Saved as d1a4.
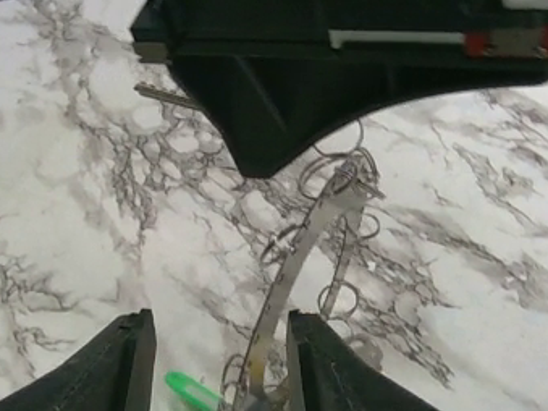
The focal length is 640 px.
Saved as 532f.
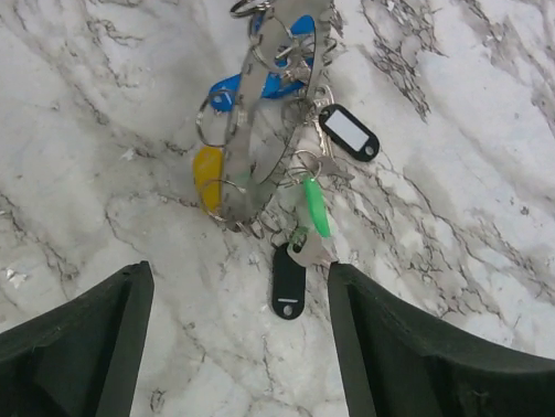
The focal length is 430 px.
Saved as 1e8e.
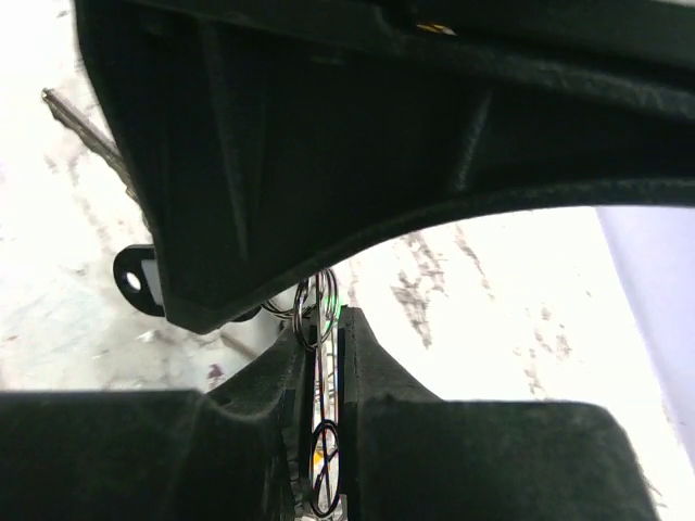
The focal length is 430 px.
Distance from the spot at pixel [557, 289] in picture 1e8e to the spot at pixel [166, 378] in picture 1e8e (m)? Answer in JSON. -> {"estimate_m": 0.396}
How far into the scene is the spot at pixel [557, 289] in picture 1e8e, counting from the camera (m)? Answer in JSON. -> {"estimate_m": 0.460}
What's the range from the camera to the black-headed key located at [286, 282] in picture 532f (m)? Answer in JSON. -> {"estimate_m": 0.274}
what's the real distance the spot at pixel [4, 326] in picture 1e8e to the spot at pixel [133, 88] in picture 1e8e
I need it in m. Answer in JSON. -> {"estimate_m": 0.217}
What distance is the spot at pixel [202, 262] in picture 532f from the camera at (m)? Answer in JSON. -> {"estimate_m": 0.267}
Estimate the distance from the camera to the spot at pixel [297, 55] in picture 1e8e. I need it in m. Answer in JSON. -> {"estimate_m": 0.060}
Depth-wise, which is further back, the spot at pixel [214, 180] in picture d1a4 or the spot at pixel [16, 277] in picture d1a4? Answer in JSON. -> {"estimate": "spot at pixel [214, 180] in picture d1a4"}
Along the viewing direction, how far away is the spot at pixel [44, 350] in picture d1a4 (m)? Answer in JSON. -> {"estimate_m": 0.337}
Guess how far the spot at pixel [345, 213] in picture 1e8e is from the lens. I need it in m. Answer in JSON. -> {"estimate_m": 0.071}
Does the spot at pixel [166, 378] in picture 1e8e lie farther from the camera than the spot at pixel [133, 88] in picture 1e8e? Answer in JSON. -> {"estimate": true}
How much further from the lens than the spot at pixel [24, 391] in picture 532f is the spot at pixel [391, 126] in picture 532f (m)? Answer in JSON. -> {"estimate_m": 0.250}
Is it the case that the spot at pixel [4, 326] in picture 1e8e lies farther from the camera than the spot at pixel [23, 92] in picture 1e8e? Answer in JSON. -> {"estimate": false}
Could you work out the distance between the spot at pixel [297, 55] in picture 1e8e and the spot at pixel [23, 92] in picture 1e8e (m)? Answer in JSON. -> {"estimate_m": 0.280}
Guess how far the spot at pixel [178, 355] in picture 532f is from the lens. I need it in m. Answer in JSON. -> {"estimate_m": 0.255}
